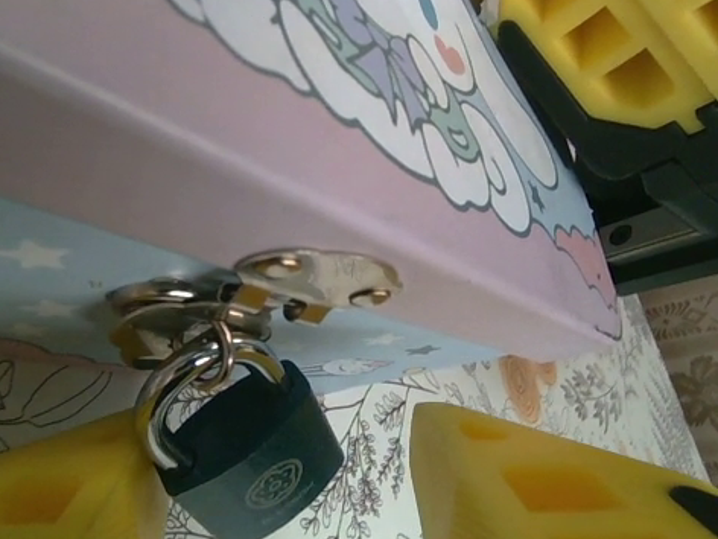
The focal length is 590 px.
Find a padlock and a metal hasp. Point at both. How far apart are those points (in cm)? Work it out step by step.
Padlock: at (254, 456), depth ≈ 7.6 cm
Metal hasp: at (301, 283), depth ≈ 6.4 cm
Difference in the image plane ≈ 2.4 cm
Depth difference = 7.6 - 6.4 = 1.2 cm
Straight-line distance = sqrt(difference in the image plane^2 + depth difference^2) = sqrt(2.4^2 + 1.2^2) = 2.7 cm
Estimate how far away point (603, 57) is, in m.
0.11
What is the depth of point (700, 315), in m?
0.54
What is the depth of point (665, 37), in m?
0.10
